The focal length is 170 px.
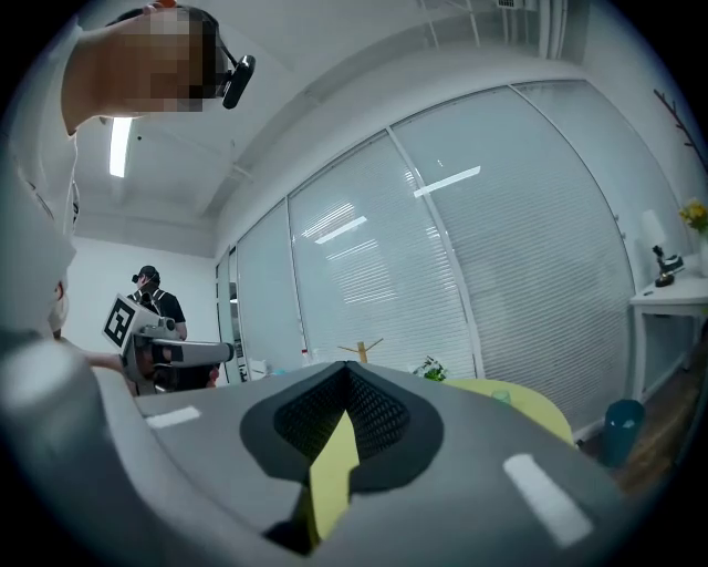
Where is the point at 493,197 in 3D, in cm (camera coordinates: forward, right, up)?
(65.0, 71.8, 42.4)

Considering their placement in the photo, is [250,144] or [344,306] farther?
[250,144]

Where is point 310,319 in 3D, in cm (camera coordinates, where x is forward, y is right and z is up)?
(120.9, -32.0, -28.9)

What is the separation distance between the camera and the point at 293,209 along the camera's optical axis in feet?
4.64

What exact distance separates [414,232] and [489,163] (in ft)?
1.97

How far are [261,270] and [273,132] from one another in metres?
1.91

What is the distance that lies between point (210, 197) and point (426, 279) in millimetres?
3312

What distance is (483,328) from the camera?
2.165 ft

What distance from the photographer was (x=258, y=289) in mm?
1594

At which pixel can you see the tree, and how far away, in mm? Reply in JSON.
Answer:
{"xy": [361, 352], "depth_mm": 489}

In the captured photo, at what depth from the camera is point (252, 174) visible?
200.2 centimetres

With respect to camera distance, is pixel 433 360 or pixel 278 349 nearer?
pixel 433 360

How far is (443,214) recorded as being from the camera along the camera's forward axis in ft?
2.59

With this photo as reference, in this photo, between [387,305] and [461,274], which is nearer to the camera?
[461,274]

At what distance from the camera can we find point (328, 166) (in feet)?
4.07

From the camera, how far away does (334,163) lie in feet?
3.98

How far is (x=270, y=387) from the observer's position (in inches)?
2.78

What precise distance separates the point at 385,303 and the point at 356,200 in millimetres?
714
